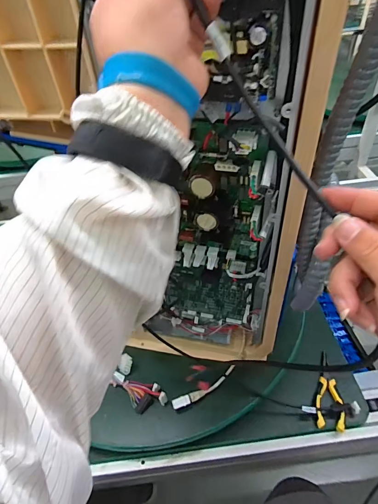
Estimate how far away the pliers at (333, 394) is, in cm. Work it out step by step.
Opposite edges: (322, 352), (324, 427)
True span parallel to the image plane: about 14.9 cm
Span in pixels = sqrt((324 - 322)^2 + (427 - 352)^2) = 75 px
Focal length: about 330 px
Distance from the camera = focal length * true span / span in pixels = 330 * 14.9 / 75 = 65.6 cm
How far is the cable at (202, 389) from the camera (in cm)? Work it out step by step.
Opposite edges: (171, 404), (234, 367)
True span parallel to the image plane: about 13.7 cm
Span in pixels = sqrt((234 - 171)^2 + (404 - 367)^2) = 73 px
Distance from the camera = focal length * true span / span in pixels = 330 * 13.7 / 73 = 61.9 cm
